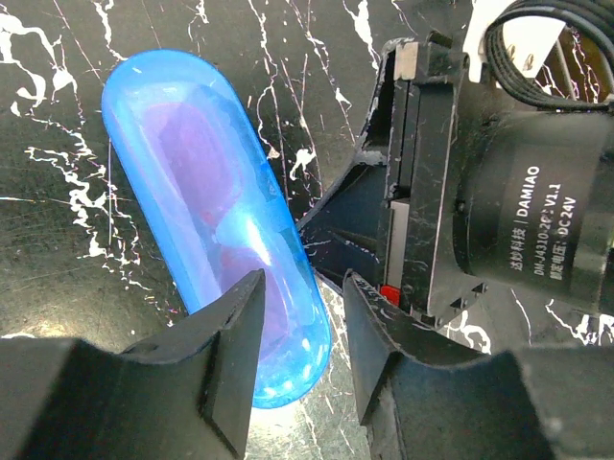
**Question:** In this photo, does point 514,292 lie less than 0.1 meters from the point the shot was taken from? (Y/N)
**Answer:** N

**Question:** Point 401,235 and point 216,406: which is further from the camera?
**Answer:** In this photo, of point 401,235 and point 216,406, the more distant one is point 401,235.

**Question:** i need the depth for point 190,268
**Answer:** The z-distance from the camera to point 190,268 is 0.158 meters.

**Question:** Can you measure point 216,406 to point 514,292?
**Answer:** The distance of point 216,406 from point 514,292 is about 0.265 meters.

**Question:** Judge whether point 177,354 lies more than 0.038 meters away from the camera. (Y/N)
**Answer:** Y

